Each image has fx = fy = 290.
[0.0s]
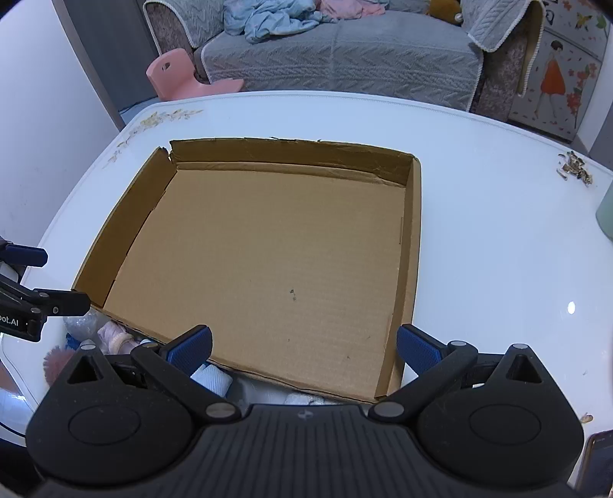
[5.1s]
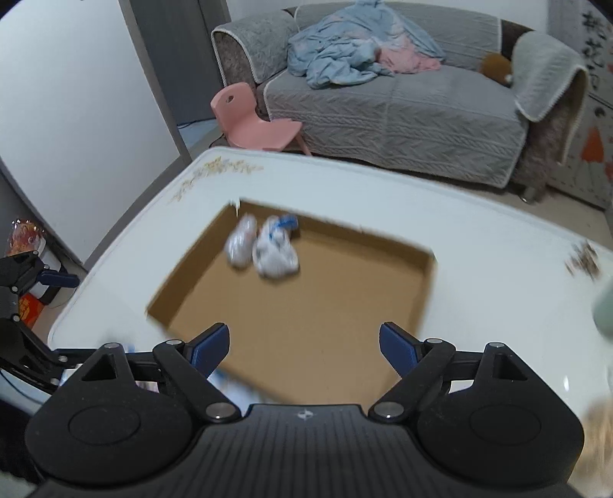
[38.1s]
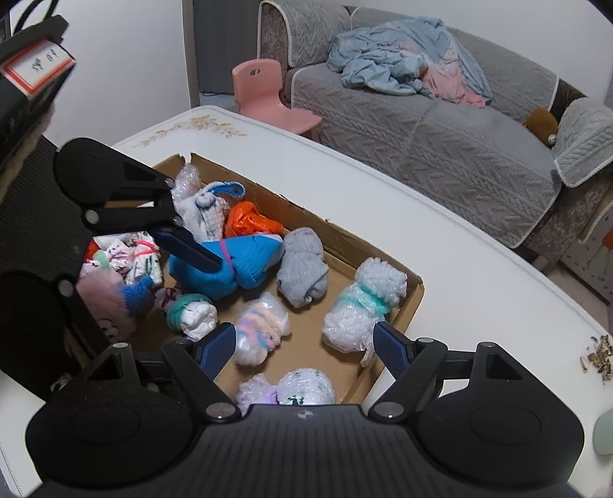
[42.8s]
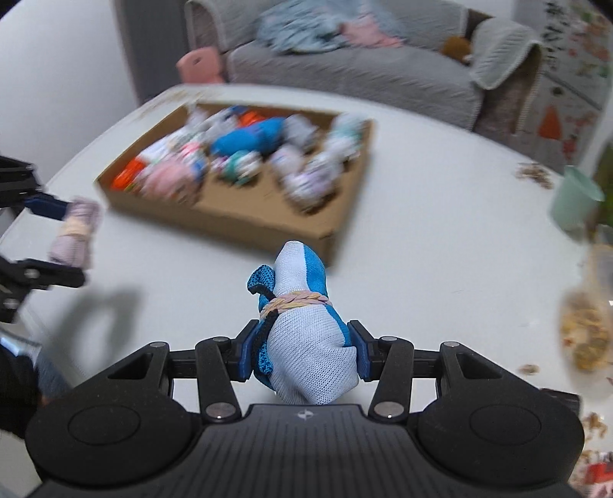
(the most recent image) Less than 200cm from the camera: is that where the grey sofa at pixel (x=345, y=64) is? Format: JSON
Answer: {"result": true}
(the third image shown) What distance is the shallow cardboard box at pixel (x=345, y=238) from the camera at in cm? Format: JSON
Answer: {"result_cm": 23.8}
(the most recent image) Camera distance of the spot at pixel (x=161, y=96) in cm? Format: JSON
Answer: {"result_cm": 55.8}
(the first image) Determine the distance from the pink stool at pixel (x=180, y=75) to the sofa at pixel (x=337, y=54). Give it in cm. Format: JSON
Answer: {"result_cm": 62.0}
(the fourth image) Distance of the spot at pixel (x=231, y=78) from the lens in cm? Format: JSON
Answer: {"result_cm": 111.4}
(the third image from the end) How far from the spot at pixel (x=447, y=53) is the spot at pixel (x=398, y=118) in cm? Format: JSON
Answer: {"result_cm": 59.8}
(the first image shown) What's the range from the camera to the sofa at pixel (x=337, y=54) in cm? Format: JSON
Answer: {"result_cm": 81.3}
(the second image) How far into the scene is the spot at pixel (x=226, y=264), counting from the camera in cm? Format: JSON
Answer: {"result_cm": 41.8}
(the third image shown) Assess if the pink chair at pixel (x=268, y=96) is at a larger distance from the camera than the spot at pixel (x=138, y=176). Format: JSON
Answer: {"result": true}
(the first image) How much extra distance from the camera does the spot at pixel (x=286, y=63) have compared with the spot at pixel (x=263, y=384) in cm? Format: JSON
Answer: {"result_cm": 67.1}
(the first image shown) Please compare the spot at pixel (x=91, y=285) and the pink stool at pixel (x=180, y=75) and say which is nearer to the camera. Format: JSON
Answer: {"result": "spot at pixel (x=91, y=285)"}
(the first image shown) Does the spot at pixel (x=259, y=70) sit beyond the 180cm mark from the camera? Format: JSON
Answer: {"result": false}
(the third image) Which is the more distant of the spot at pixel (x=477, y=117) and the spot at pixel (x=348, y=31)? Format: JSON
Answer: {"result": "spot at pixel (x=348, y=31)"}
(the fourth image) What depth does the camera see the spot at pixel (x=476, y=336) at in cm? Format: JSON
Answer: {"result_cm": 21.1}
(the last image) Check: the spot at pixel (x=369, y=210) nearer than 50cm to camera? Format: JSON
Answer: {"result": true}
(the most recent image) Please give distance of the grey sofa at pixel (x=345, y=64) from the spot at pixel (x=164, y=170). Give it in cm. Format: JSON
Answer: {"result_cm": 100.8}
